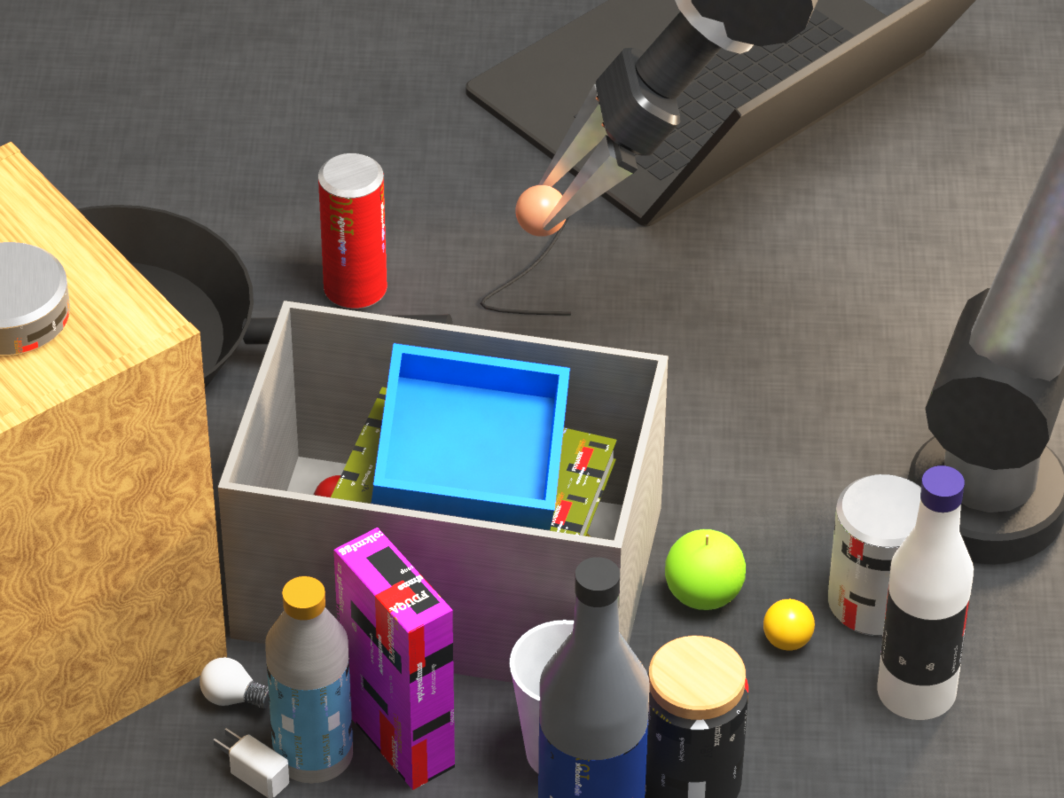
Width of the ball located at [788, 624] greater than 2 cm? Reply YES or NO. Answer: YES
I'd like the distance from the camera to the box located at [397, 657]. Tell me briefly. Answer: About 259 cm from the camera.
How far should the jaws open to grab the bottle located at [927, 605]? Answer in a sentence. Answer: I'd put it at 6 cm.
